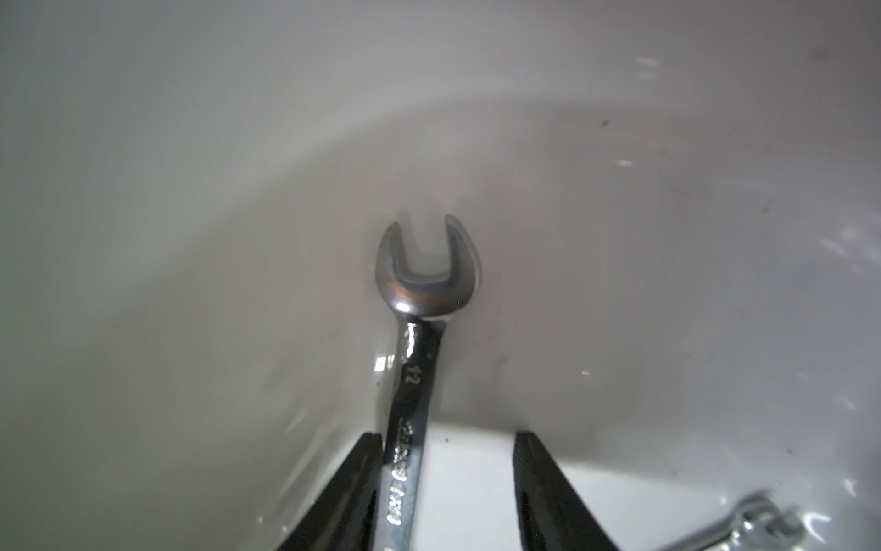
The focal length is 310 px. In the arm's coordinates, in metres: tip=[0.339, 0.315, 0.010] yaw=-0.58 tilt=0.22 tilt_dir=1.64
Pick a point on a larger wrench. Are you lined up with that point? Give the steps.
Larger wrench: at (420, 363)
Spot straight below the gripper: (443, 443)
Gap right in the image: about -0.007 m
Gap up in the image: about 0.027 m
Image right, in the arm's axes = (cos(yaw), sin(yaw)) = (cos(-0.58), sin(-0.58)) = (0.836, -0.548)
Image up, in the arm's axes = (-sin(yaw), cos(yaw)) = (0.548, 0.836)
Move = gap right * image right + gap up * image up = -0.007 * (0.836, -0.548) + 0.027 * (0.548, 0.836) = (0.009, 0.026) m
Goal = tip + move = (0.339, 0.315) + (0.009, 0.026) = (0.348, 0.341) m
Distance to move = sqrt(0.009^2 + 0.026^2) = 0.028 m
Lined up (within 0.02 m)? 0.028 >= 0.02, so no
